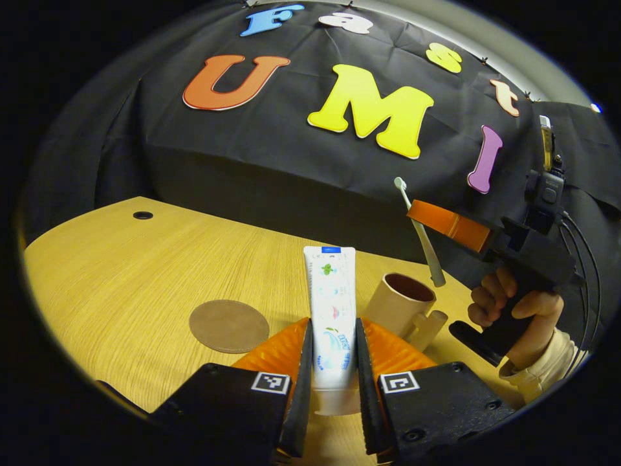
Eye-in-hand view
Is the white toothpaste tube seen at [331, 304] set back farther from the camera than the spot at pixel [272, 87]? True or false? False
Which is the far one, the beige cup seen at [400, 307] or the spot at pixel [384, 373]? The beige cup seen at [400, 307]
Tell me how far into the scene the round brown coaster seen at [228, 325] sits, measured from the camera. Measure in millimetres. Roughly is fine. 196 millimetres
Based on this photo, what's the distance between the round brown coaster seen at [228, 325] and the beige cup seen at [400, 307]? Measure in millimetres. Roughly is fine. 184 millimetres
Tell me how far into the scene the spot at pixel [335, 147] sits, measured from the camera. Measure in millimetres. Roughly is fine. 511 millimetres
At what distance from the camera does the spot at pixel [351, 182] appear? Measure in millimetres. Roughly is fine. 536 millimetres
